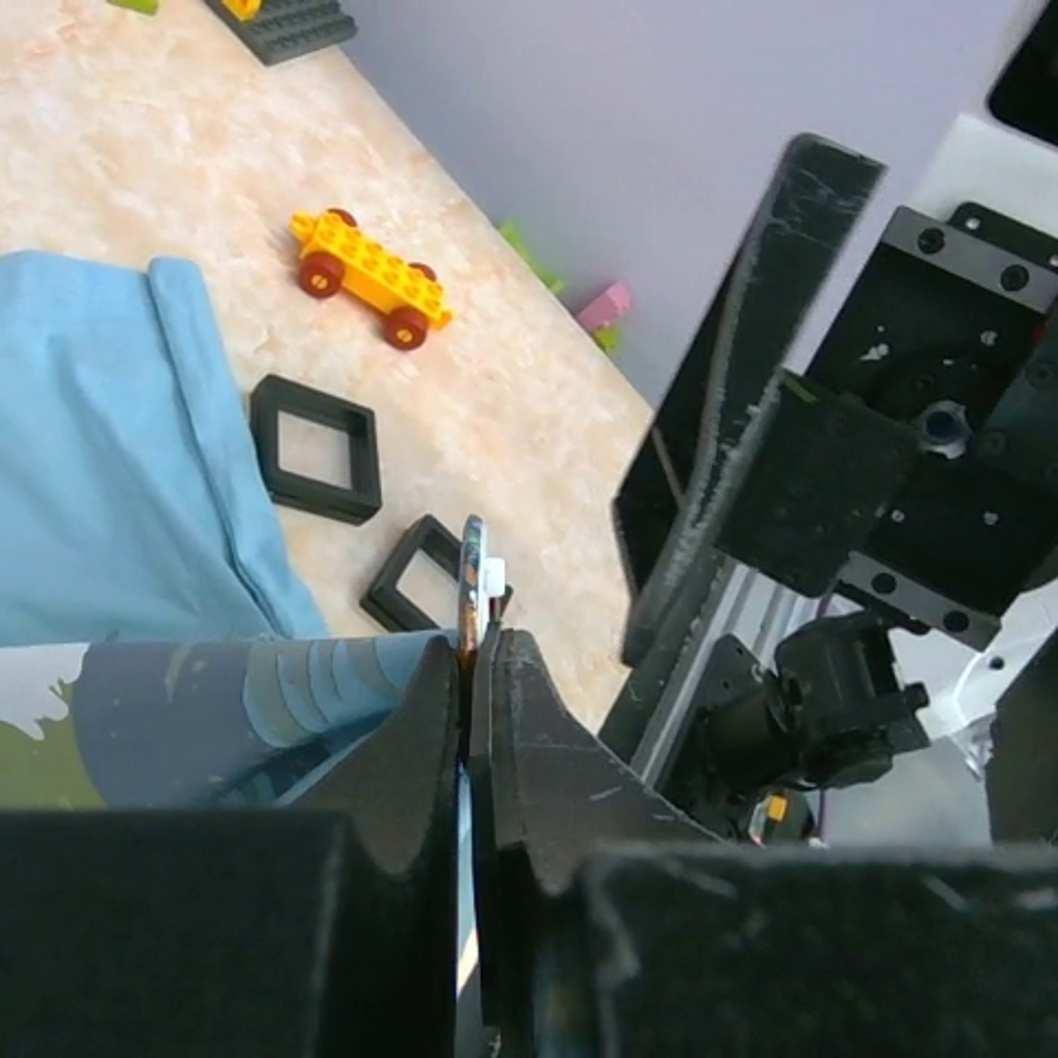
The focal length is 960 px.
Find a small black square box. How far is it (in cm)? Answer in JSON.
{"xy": [285, 397], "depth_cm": 53.2}
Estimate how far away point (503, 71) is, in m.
0.77
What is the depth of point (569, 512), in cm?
66.2
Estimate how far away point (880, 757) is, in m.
0.53
